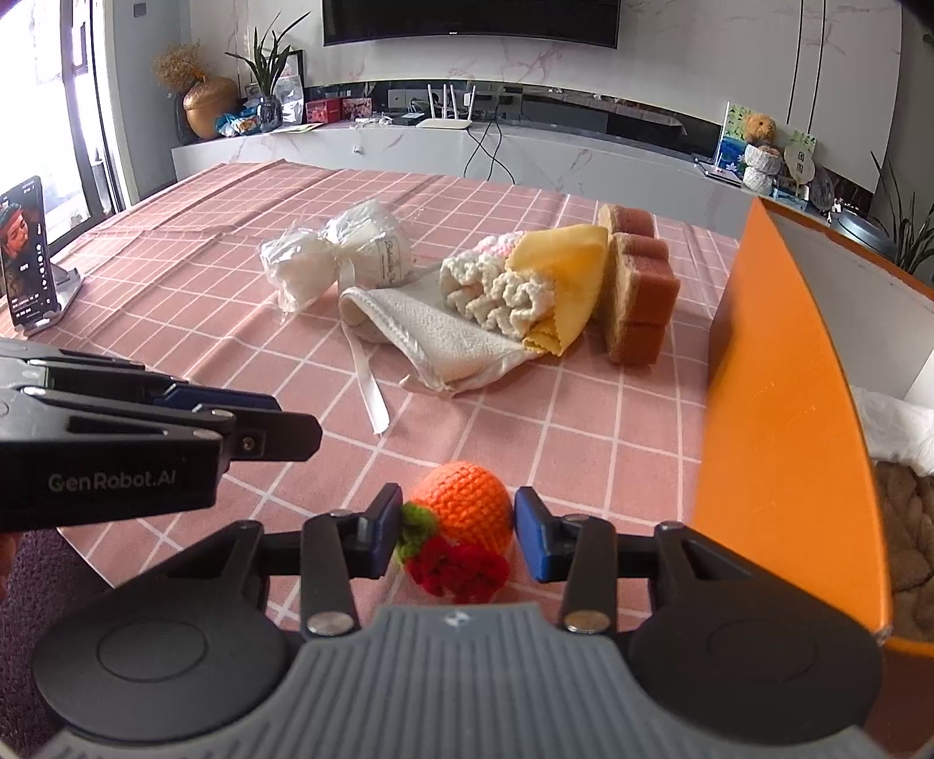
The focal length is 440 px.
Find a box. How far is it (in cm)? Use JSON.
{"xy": [319, 111], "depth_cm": 165.1}
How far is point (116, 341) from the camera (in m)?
0.288
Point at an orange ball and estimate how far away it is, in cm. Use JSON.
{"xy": [468, 499], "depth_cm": 13.7}
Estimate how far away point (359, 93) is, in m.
1.618
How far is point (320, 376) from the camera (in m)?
0.257
